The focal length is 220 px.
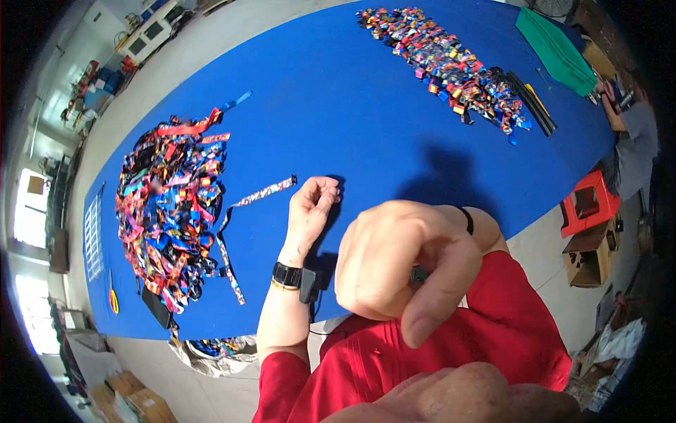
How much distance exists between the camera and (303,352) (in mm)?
356

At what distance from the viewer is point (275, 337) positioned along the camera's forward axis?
0.339 metres

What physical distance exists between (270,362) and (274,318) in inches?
3.40

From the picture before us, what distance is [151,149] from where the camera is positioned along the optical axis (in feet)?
1.616

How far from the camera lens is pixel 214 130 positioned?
54.7cm

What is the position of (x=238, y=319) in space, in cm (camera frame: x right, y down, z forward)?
(-23.1, 26.6, 42.4)

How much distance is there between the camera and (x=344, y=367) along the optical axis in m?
0.235

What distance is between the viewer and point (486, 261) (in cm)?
25.3

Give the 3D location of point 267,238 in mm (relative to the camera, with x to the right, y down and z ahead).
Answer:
(-145, 68, 444)

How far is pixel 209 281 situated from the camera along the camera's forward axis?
0.442 m

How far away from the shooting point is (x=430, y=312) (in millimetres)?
88

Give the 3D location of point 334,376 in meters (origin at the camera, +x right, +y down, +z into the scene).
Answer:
(-0.001, 0.227, 0.224)

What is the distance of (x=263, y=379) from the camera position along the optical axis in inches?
10.35
